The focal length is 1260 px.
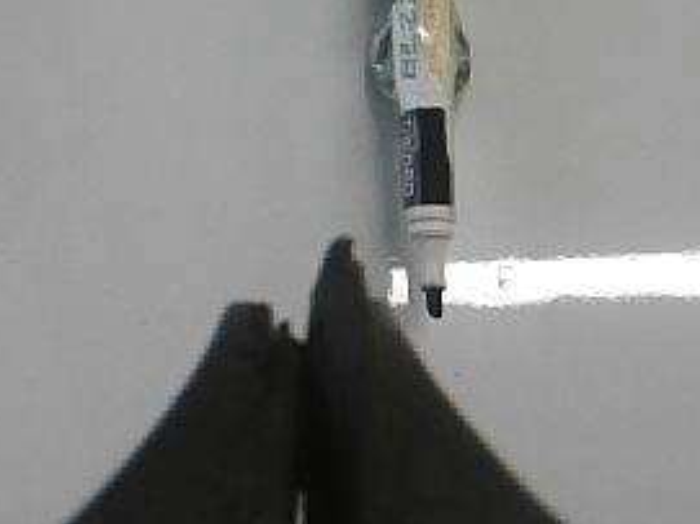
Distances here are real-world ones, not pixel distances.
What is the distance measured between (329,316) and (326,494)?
0.057 feet

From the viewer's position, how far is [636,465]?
0.373 meters

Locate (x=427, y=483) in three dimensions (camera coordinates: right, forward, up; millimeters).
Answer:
(5, 90, -15)

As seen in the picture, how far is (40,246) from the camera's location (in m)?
0.371

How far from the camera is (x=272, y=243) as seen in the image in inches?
14.72

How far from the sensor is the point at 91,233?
372 millimetres

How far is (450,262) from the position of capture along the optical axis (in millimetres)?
375

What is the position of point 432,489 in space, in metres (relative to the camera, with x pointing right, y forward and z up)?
(0.006, 0.089, -0.015)

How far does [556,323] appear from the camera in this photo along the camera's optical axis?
0.374 m

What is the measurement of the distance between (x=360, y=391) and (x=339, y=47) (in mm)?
285

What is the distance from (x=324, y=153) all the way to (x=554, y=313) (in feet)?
0.267

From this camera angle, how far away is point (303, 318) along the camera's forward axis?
1.214ft

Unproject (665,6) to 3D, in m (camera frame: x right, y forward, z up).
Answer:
(0.095, 0.378, 0.077)

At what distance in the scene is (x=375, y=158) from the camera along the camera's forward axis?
37.6 cm

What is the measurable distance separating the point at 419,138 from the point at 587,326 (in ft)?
0.251

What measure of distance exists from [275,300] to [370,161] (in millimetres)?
50

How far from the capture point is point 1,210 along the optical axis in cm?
37.1
